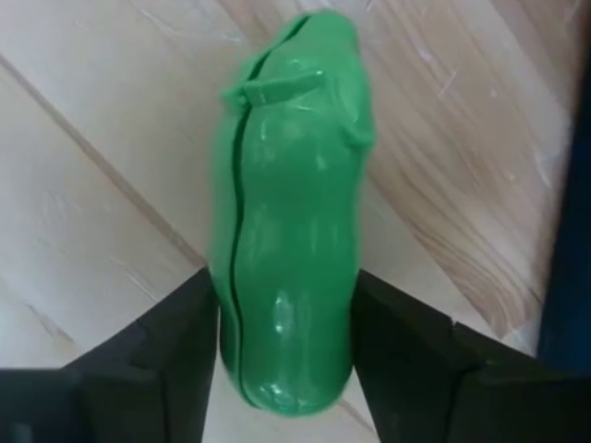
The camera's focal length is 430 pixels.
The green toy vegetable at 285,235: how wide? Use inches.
About 1.2 in, judging by the image.

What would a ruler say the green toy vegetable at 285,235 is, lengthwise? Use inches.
About 3.4 in, I think.

